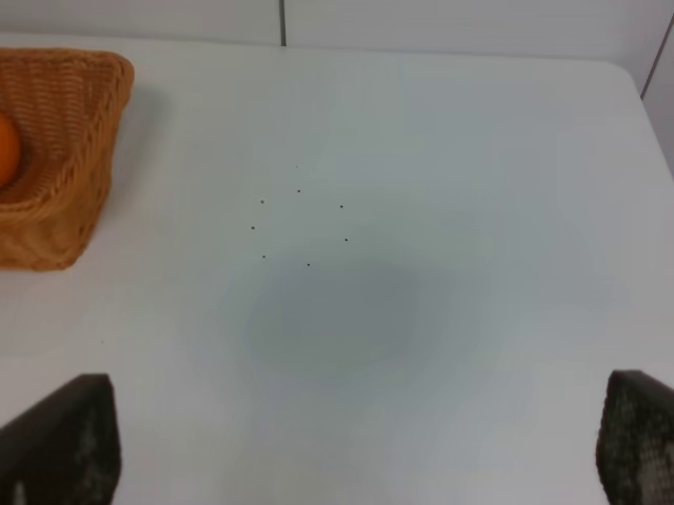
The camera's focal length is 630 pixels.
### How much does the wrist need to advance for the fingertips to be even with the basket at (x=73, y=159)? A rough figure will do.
about 0.33 meters

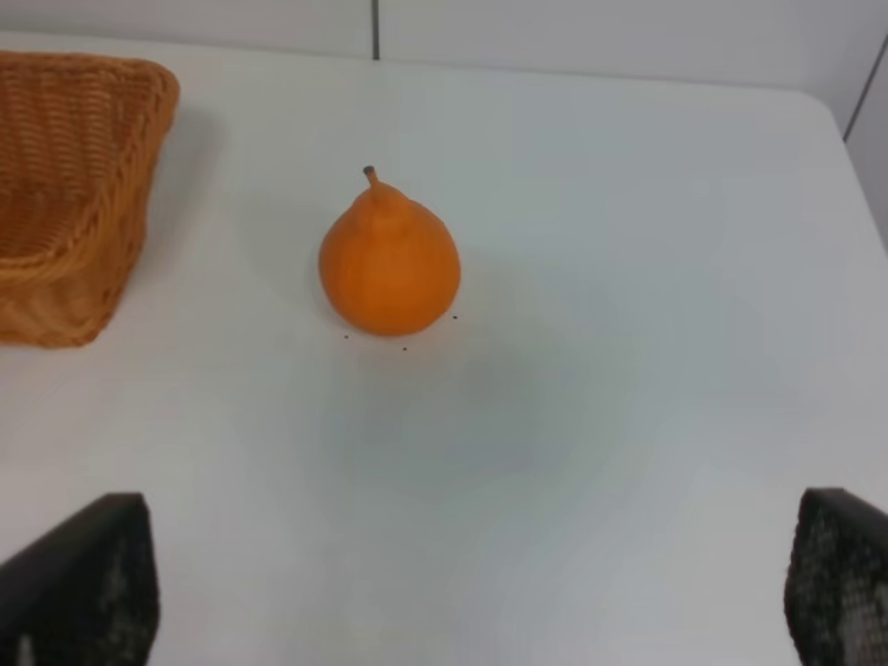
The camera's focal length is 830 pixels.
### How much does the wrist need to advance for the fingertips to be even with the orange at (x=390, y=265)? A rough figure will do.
about 0.33 meters

